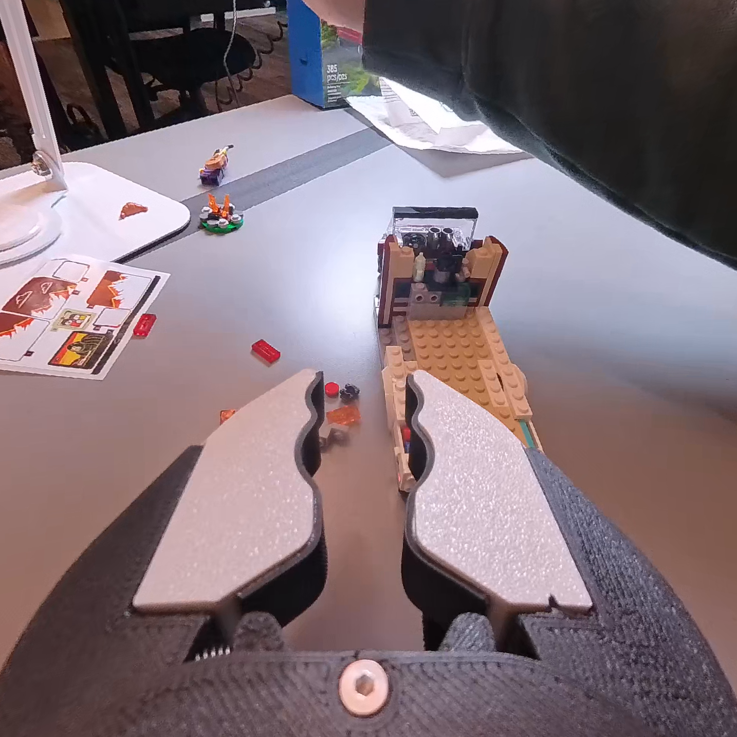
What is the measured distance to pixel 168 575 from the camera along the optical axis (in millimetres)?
63

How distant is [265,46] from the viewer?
2.894m

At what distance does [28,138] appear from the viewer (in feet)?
4.189

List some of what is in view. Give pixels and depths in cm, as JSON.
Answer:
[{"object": "silver hex screw", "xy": [364, 686], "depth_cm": 4.9}]

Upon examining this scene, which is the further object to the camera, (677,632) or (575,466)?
(575,466)

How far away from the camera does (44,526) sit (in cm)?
16.5

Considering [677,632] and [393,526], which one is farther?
[393,526]

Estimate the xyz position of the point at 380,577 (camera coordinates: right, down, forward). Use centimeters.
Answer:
(0.5, 8.5, 15.9)

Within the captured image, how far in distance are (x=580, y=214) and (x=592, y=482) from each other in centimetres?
28.1

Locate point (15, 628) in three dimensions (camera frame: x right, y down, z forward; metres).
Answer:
(-0.126, 0.093, 0.139)

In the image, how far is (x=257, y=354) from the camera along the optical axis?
9.51 inches

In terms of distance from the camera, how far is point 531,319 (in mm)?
278

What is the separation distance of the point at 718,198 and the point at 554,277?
113 mm

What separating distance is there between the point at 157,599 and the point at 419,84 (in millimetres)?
273

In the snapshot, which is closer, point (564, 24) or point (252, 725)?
point (252, 725)

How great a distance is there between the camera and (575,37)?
19.5 cm

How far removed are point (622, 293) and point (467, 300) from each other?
0.483ft

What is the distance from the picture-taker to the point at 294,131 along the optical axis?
481 mm
